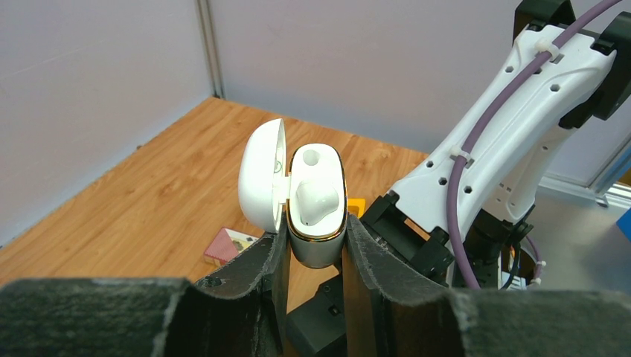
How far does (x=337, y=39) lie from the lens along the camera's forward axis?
2.500 ft

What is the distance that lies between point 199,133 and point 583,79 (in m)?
0.77

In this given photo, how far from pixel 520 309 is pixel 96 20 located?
796 millimetres

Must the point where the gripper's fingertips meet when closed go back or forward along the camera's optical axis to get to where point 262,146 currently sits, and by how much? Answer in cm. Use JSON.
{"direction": "back", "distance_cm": 3.2}

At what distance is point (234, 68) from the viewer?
927 mm

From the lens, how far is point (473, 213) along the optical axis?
0.798ft

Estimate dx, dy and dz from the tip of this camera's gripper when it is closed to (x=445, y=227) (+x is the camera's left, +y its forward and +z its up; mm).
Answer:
(-92, 85, -17)

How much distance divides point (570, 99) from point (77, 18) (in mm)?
751

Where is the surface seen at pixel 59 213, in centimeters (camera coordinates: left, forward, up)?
(50.0, 60.6, -6.2)

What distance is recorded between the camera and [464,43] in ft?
2.19

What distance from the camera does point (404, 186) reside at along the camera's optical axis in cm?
25.5

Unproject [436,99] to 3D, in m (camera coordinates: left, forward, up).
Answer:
(-0.273, 0.762, 0.195)

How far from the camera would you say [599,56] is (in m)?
0.22

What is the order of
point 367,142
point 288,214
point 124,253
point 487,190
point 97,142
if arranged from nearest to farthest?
point 288,214 → point 487,190 → point 124,253 → point 97,142 → point 367,142

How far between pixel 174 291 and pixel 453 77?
0.79m

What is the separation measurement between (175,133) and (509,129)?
0.77 meters

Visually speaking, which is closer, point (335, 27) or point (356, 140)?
point (335, 27)

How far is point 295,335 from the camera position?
0.753 ft

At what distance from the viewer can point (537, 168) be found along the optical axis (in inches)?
14.80

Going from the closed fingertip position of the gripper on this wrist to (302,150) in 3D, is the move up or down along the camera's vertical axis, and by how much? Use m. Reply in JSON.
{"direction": "up", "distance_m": 0.031}

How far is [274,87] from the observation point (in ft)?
3.00

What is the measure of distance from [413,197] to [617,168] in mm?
710

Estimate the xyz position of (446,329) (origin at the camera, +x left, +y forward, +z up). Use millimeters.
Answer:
(-15, 38, -18)

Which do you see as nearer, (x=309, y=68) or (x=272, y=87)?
(x=309, y=68)

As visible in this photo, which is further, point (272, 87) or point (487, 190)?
point (272, 87)

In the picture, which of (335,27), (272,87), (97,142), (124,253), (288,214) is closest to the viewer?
(288,214)

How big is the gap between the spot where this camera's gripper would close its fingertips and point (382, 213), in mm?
117
